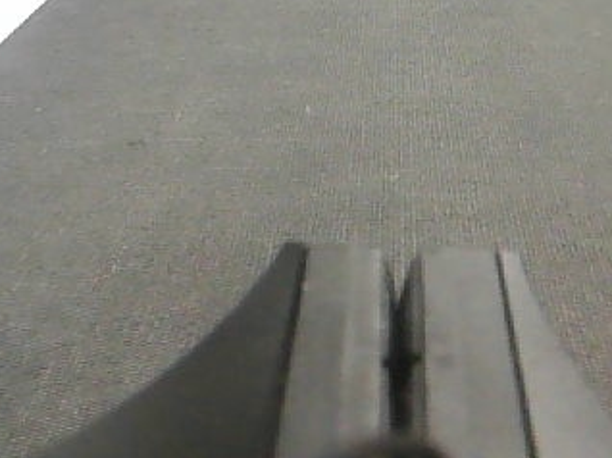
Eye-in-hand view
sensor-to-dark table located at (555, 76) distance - 54.2 cm
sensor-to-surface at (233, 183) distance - 44.1 cm
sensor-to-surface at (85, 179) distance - 45.0 cm
